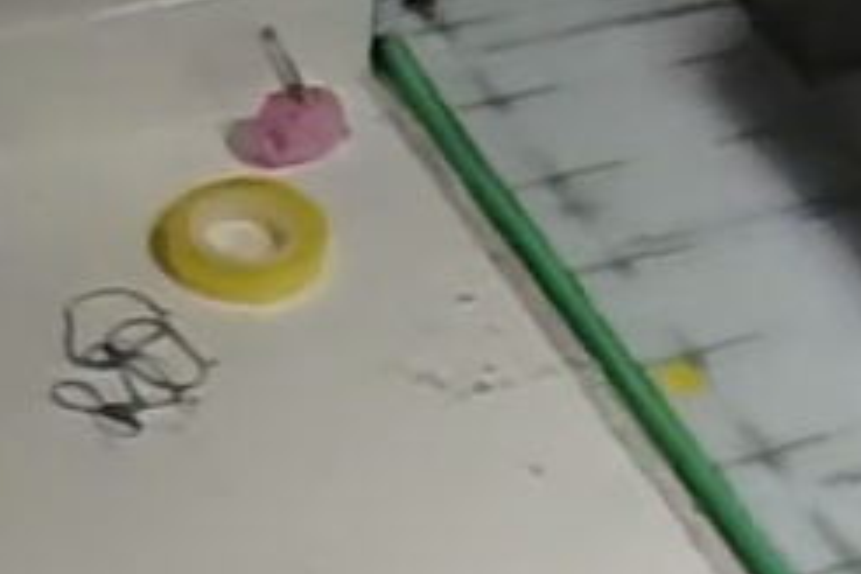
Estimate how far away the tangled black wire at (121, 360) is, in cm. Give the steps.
Opposite edges: (61, 312), (210, 374)
Physical size ≈ 4.4 cm
Size in pixels = √((210 − 61)² + (374 − 312)²) = 161 px
Focal length ≈ 1940 px
Depth = focal length × physical size / size in pixels = 1940 × 4.4 / 161 = 53.0 cm
